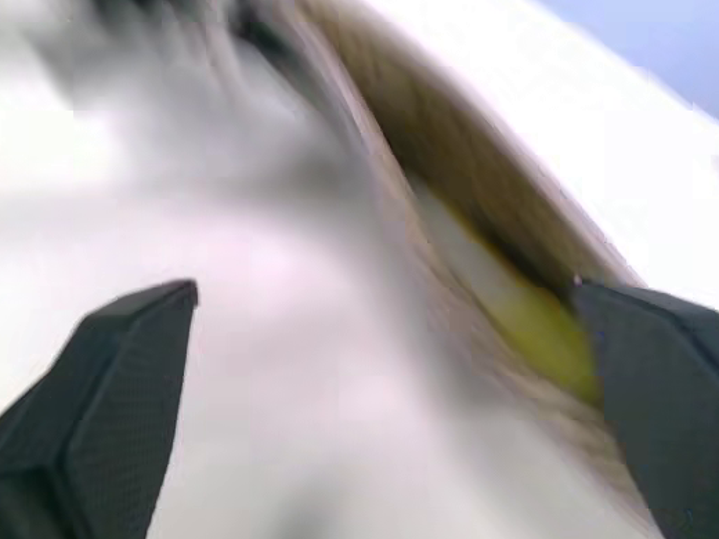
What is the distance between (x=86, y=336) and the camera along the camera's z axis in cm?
6.9

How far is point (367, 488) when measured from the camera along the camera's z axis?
174mm

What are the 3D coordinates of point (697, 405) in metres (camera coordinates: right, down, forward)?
(0.042, 0.017, 0.070)

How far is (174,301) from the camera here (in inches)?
3.51

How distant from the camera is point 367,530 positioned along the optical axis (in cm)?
16.4

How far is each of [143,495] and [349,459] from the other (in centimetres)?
11.3

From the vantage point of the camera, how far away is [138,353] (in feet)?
0.239

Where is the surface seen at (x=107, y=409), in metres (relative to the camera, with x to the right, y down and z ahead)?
(-0.030, 0.017, 0.063)

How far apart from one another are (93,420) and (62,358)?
0.010 metres

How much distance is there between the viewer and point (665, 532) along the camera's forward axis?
78 mm

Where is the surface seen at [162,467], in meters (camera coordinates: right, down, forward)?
(-0.030, 0.030, 0.081)

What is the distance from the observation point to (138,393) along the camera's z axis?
0.238 ft

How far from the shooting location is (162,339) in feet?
0.269

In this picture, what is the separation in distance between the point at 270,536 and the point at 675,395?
0.382 feet

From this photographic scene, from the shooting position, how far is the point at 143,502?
7.3 cm
